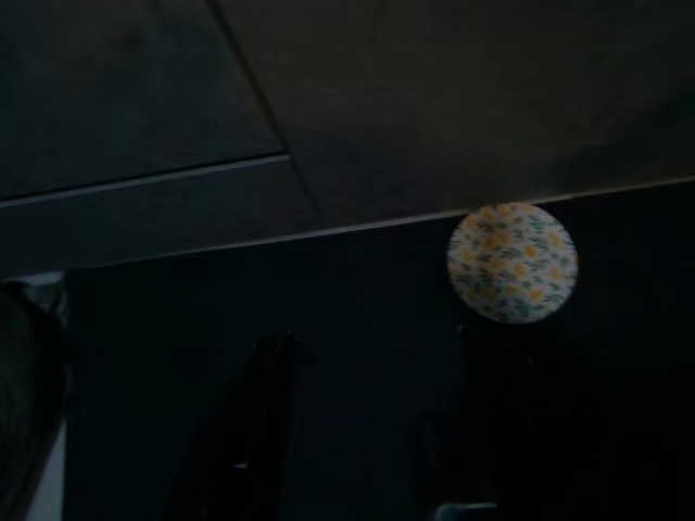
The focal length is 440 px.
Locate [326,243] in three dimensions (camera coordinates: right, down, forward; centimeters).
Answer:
(-4.7, -2.0, 70.8)

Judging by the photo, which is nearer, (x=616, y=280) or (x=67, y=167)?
(x=67, y=167)

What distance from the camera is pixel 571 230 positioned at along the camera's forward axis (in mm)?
674

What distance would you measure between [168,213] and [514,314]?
49.7 centimetres

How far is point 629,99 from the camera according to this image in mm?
360

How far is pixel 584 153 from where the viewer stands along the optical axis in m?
0.467

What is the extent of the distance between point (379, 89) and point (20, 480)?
817mm

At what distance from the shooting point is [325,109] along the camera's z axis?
31.7 centimetres

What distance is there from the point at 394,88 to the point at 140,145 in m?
0.199

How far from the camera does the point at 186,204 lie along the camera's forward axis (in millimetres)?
468

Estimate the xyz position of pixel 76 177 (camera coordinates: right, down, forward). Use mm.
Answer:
(-241, -68, 374)

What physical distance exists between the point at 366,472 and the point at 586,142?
529 mm

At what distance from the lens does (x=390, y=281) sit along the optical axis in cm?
69.0

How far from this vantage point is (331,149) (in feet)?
1.252

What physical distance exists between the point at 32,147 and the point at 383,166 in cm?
29.0

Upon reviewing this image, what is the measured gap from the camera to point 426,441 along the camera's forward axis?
0.638 m

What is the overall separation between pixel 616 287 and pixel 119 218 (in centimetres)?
67.7

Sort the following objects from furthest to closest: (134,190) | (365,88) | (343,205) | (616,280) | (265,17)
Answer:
1. (616,280)
2. (343,205)
3. (134,190)
4. (365,88)
5. (265,17)

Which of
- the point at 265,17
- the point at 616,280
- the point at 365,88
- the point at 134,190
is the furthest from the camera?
the point at 616,280

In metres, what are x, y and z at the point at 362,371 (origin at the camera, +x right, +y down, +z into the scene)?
(0.010, 0.177, 0.673)

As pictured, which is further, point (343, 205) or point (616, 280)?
point (616, 280)

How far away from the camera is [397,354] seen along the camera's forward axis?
2.203 feet
